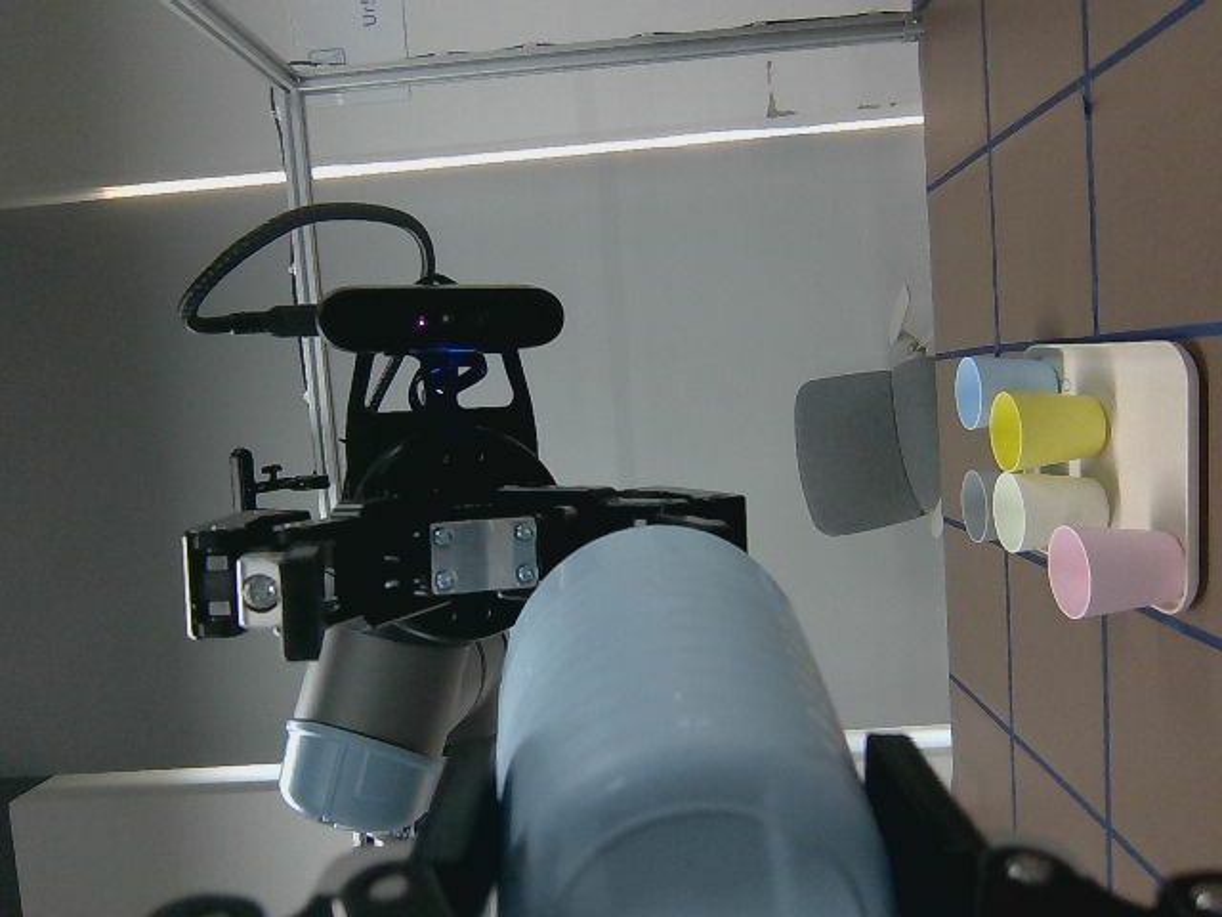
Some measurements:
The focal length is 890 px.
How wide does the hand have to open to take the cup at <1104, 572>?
Approximately 63 millimetres.
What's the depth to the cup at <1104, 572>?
Approximately 691 millimetres.
